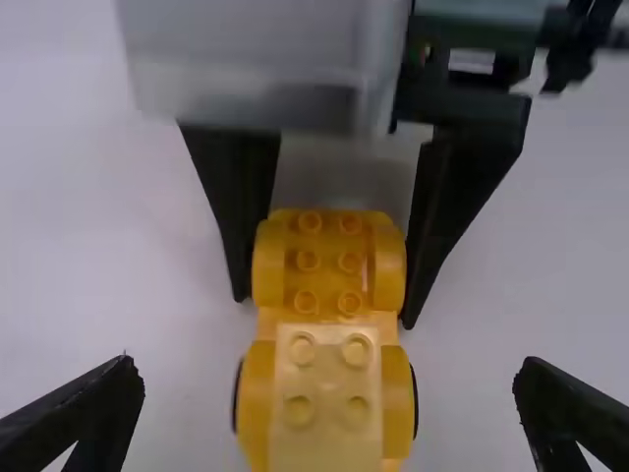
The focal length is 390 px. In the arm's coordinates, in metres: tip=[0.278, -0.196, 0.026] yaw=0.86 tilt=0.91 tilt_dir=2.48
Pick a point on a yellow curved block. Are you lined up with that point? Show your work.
Yellow curved block: at (326, 398)
Going straight down, the gripper lands at: (330, 389)
Error right in the picture: about -0.002 m
Error up in the picture: about -0.003 m
Picture right, in the arm's axes = (cos(yaw), sin(yaw)) = (cos(0.86), sin(0.86)) = (0.652, 0.758)
Picture up, in the arm's axes = (-sin(yaw), cos(yaw)) = (-0.758, 0.652)
Move = error right * picture right + error up * picture up = -0.002 * (0.652, 0.758) + (-0.003) * (-0.758, 0.652) = (0.001, -0.003) m
New position = tip + move = (0.278, -0.196) + (0.001, -0.003) = (0.279, -0.199) m
Distance to move = sqrt(0.001^2 + (-0.003)^2) = 0.003 m
Lined up (within 0.02 m)? 0.003 < 0.02, so yes
